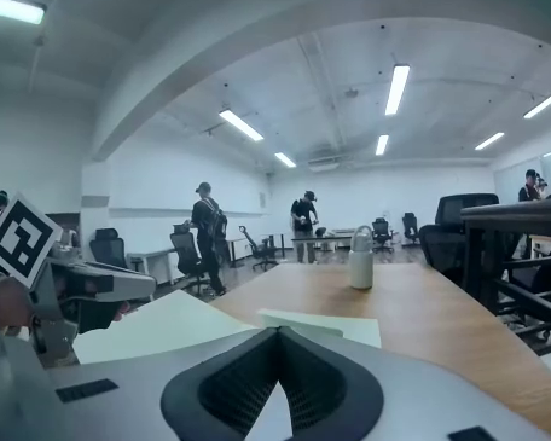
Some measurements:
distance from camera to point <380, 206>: 4.88 meters
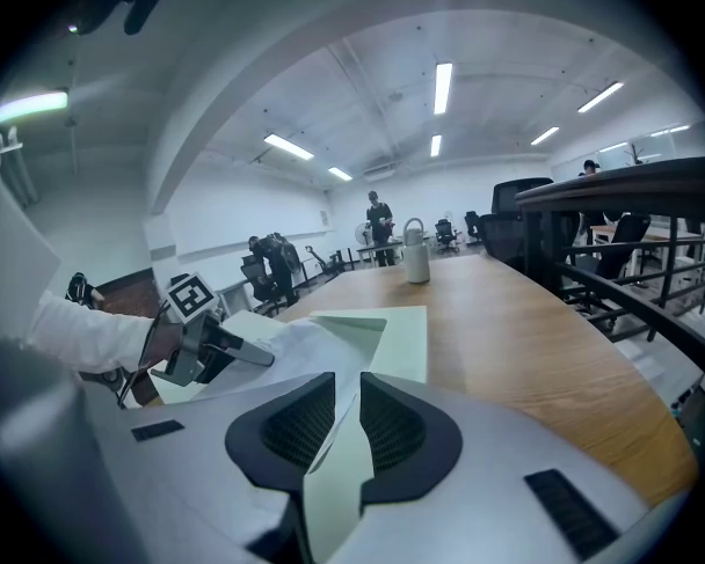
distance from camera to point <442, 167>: 4.35 meters
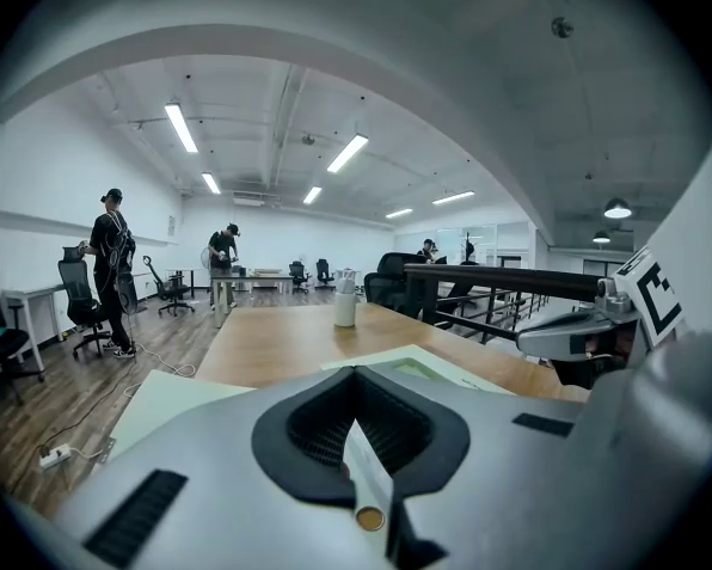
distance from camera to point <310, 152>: 3.25 meters
